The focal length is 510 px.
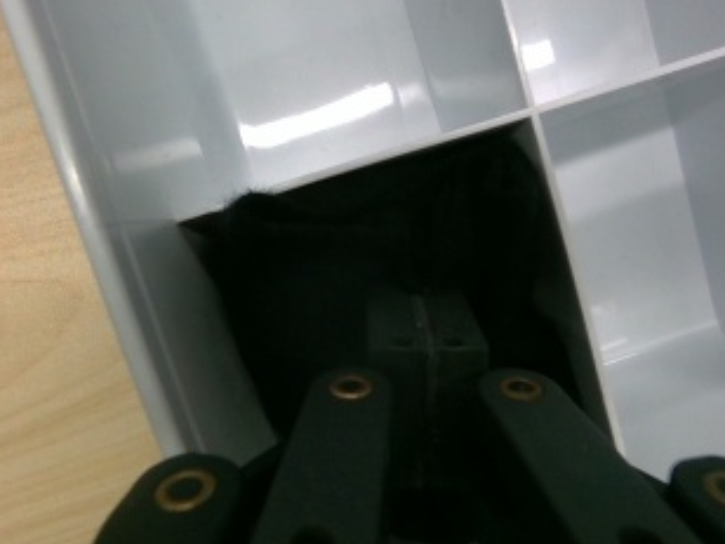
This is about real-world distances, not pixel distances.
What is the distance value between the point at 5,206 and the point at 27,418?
0.186 feet

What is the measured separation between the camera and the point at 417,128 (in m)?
0.133

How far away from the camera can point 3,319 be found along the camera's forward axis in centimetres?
13.3

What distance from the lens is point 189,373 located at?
0.215 ft

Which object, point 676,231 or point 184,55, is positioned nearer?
point 184,55

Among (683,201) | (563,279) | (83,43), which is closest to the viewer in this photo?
(83,43)

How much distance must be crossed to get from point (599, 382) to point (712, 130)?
0.081 m

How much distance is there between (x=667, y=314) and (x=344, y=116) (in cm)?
10.5

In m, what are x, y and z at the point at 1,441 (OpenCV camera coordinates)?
(-0.098, 0.046, 0.136)

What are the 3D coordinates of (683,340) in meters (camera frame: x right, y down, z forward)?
(0.090, 0.019, 0.143)

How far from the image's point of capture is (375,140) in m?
0.132

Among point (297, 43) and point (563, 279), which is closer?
point (563, 279)

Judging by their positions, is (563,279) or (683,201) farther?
(683,201)

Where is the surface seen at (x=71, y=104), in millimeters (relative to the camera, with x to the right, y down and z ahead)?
(-33, -19, 57)

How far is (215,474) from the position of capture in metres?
0.055

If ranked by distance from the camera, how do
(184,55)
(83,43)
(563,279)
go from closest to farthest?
(83,43) < (563,279) < (184,55)

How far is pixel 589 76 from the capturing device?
0.444 ft

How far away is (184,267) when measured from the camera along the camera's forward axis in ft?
0.240

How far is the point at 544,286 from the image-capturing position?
0.085m

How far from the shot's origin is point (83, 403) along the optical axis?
13.7 centimetres

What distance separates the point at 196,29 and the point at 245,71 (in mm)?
15

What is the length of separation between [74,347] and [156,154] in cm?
7.9

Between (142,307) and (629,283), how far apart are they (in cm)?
12.8
